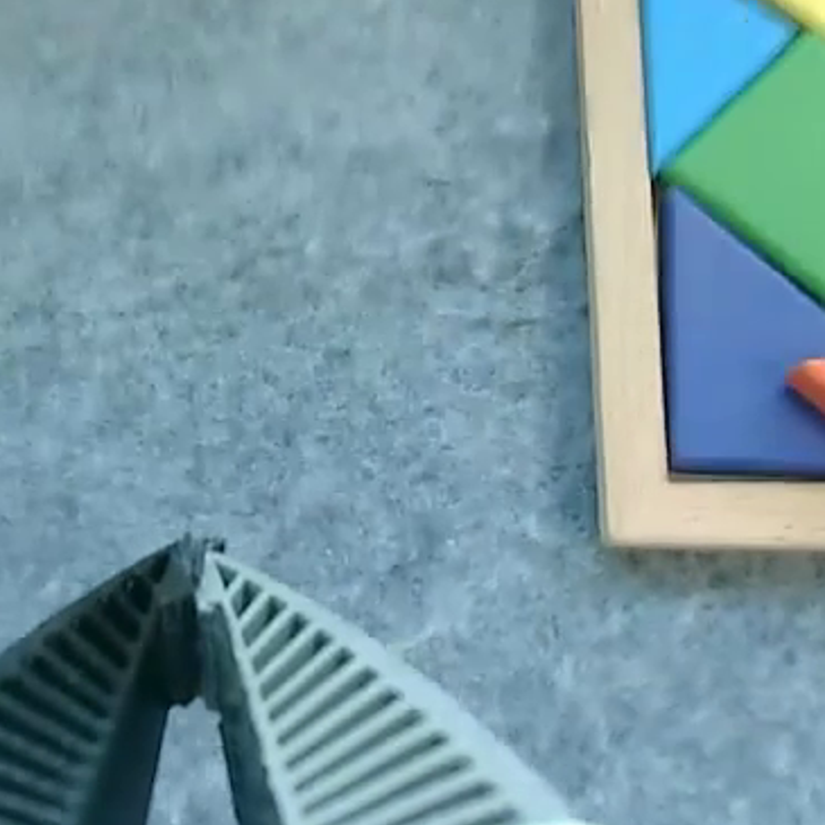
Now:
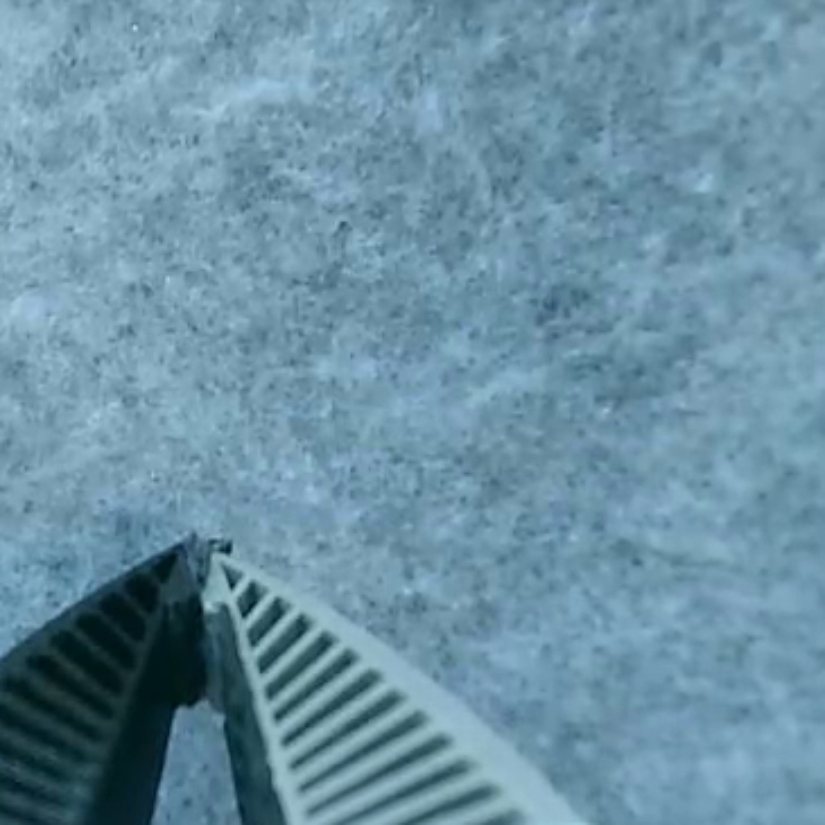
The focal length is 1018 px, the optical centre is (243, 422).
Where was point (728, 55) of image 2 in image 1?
[801, 657]
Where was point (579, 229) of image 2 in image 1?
[679, 779]
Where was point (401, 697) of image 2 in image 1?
on the gripper
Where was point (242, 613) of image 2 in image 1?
on the gripper
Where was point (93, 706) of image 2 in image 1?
on the gripper
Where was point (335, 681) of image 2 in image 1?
on the gripper
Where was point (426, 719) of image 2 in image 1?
on the gripper
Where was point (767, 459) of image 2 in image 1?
out of view
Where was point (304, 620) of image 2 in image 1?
on the gripper
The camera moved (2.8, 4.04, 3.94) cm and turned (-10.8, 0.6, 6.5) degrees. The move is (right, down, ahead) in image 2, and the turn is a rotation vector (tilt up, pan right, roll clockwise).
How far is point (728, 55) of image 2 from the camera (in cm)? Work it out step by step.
Match in image 1: (801, 657)
Lens distortion: small
Without the rotation = (801, 657) rotated by (10.8, -0.6, -6.5) degrees = (788, 399)
Disparity in y = 399 - 55 = 344 px
Pixels from centre = 399 - 422 = -23 px
Depth = (focal length * move down - pixels from centre * move ahead) / disparity = (1018 * 4.04 - (-23) * 3.94) / 344 = (4112.72 - (-90.62)) / 344 = 4203.34 / 344 = 12.2 cm
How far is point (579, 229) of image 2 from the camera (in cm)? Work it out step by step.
Match in image 1: (679, 779)
Lens distortion: small
Without the rotation = (679, 779) rotated by (10.8, -0.6, -6.5) degrees = (674, 526)
Disparity in y = 526 - 229 = 297 px
Pixels from centre = 526 - 422 = 104 px
Depth = (focal length * move down - pixels from centre * move ahead) / disparity = (1018 * 4.04 - 104 * 3.94) / 297 = (4112.72 - 409.76) / 297 = 3702.96 / 297 = 12.5 cm
